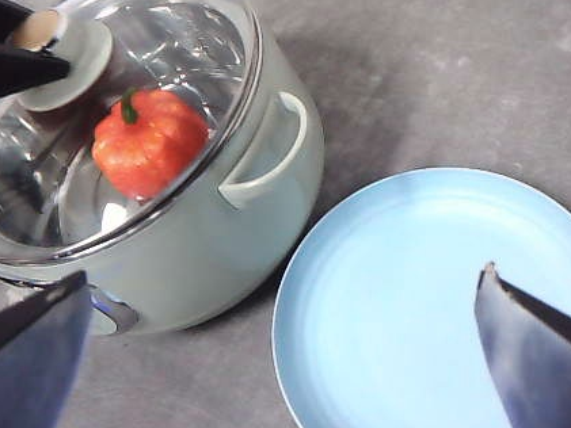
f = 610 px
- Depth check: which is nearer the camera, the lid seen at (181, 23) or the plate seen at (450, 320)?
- the plate
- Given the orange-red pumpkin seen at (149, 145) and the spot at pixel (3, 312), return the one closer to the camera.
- the spot at pixel (3, 312)
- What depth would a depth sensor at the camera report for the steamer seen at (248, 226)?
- 36.8 cm
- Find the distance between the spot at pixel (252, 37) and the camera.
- 36.8 cm
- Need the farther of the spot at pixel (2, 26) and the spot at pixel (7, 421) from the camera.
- the spot at pixel (2, 26)
